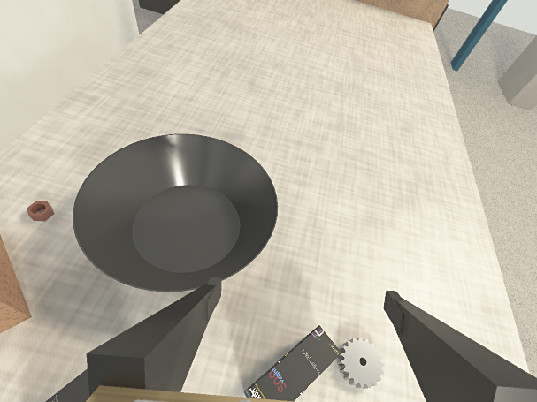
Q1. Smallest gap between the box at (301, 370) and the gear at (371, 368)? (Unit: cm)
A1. 1.1

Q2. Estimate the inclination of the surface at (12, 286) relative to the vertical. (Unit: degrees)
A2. 0

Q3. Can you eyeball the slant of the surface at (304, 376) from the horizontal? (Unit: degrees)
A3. 0

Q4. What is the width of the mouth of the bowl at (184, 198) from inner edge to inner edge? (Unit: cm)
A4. 15.8

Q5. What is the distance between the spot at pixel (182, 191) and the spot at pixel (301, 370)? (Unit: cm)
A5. 20.1

